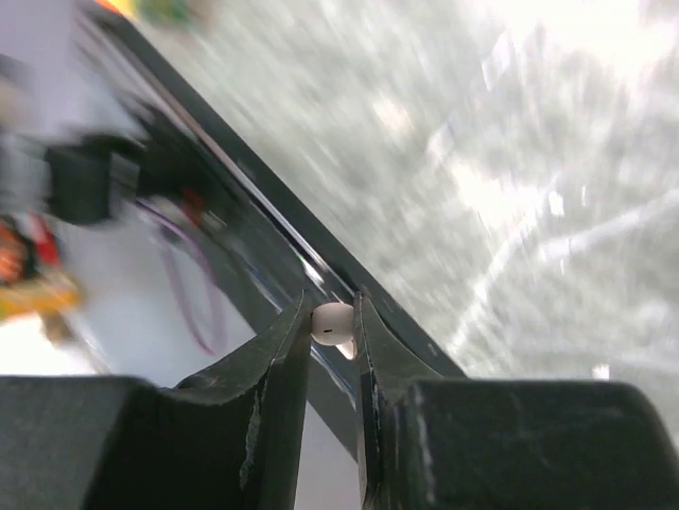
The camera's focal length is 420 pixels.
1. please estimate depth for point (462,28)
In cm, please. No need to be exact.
27
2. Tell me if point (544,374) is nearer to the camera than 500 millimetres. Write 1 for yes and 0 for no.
1
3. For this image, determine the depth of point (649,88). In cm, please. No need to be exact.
22
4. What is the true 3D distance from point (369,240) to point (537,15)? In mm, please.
192
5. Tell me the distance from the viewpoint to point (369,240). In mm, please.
349
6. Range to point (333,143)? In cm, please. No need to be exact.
36
